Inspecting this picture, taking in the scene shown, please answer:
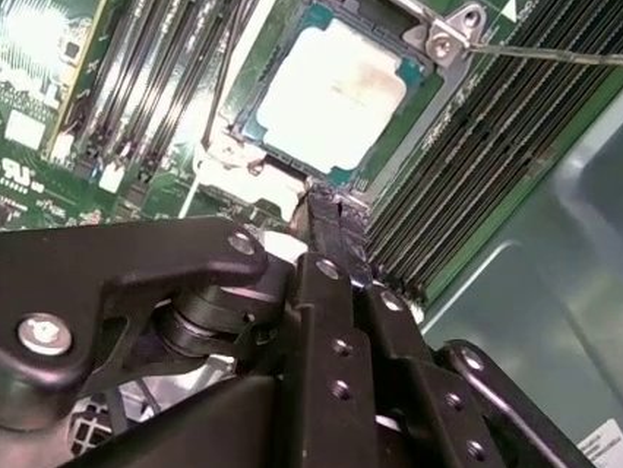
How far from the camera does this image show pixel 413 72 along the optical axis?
0.209 metres

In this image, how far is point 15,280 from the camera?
0.074 m

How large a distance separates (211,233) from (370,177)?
5.16 inches

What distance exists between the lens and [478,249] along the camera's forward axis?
252 mm

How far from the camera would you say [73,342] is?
7.0cm

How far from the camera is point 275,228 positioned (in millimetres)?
245

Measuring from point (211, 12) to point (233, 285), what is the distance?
12.6cm

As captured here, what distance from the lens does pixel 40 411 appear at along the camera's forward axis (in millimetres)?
65

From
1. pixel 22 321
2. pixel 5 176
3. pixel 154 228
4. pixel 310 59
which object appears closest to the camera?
pixel 22 321

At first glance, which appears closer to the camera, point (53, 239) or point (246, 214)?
point (53, 239)

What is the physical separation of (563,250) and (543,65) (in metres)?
0.066

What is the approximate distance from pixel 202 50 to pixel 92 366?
0.157 meters

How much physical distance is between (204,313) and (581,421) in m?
0.124

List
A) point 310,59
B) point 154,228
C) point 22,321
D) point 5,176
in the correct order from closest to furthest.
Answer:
1. point 22,321
2. point 154,228
3. point 310,59
4. point 5,176

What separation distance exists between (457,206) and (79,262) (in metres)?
0.180

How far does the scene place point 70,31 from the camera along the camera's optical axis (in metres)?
0.202

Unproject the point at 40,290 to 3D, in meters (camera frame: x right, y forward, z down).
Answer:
(-0.036, 0.075, 0.007)

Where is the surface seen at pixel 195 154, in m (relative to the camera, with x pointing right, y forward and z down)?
(-0.045, 0.226, -0.031)

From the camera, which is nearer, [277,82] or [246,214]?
[277,82]

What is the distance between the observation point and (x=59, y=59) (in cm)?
20.7

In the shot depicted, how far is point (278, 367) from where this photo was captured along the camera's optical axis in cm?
9.6

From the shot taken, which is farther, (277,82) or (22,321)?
(277,82)

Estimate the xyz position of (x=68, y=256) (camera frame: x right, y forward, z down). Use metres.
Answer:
(-0.036, 0.084, 0.003)
